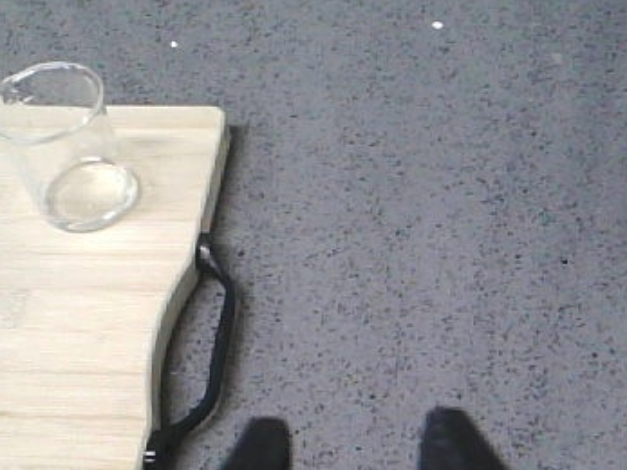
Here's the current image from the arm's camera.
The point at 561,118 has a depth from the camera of 0.45 metres.
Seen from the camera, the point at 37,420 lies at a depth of 0.35 metres.
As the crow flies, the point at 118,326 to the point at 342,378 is 0.09 metres.
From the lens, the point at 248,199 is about 0.43 metres away.
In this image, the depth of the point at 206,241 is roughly 0.40 metres.
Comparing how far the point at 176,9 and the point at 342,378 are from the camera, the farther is the point at 176,9.
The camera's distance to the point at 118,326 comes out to 0.37 metres.
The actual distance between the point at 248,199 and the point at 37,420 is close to 0.14 metres.
